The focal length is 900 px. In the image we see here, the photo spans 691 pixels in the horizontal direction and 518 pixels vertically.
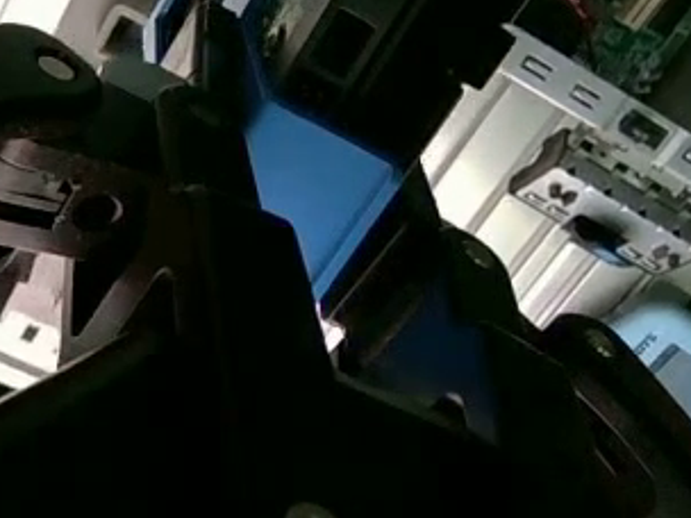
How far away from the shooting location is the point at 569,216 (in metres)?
0.413

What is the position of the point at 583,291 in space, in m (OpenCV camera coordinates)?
(0.146, 0.019, 0.590)

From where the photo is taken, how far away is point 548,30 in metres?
0.328

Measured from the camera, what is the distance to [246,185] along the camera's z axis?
0.352 ft

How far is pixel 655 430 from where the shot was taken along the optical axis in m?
0.119

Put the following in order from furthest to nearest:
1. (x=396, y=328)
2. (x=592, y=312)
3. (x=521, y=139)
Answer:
(x=592, y=312) > (x=521, y=139) > (x=396, y=328)

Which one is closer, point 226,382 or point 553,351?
point 226,382

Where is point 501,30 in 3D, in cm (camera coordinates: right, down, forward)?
(2.2, -3.3, 13.0)

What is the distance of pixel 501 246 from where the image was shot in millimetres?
564

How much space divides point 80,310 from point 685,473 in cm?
7.4

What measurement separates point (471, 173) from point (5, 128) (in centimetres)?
45.9

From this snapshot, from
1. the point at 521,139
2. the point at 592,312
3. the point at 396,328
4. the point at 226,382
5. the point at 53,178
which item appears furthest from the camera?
the point at 592,312

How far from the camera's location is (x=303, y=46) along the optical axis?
13.0 centimetres

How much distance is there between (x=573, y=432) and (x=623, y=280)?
513mm

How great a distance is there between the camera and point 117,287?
10.2 centimetres

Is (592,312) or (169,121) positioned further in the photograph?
(592,312)

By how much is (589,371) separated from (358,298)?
0.033 metres

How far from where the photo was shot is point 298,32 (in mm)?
134

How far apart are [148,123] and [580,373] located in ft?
0.215

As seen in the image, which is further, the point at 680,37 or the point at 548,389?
the point at 680,37

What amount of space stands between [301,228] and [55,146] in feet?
0.145

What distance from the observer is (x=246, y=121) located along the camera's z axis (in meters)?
0.129

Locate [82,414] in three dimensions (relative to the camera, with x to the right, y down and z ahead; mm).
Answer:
(-22, 13, 73)
